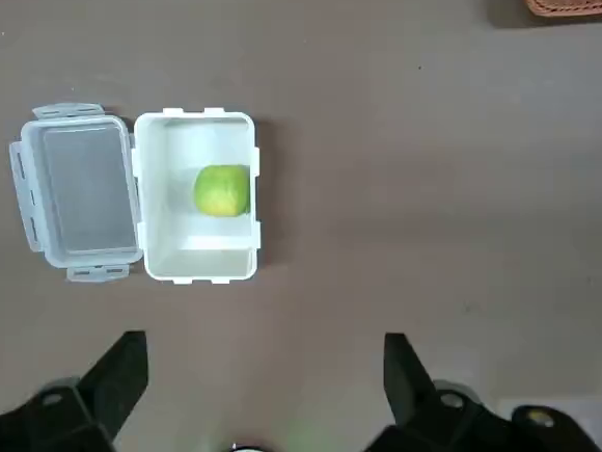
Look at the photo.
I'm wondering whether the green apple at (222, 189) is less wide than 1.9 inches.
Nope

The white plastic box at (196, 264) is how far from the camera (inches)? Tell me briefly.
The distance from the camera to the white plastic box at (196, 264) is 22.9 inches.

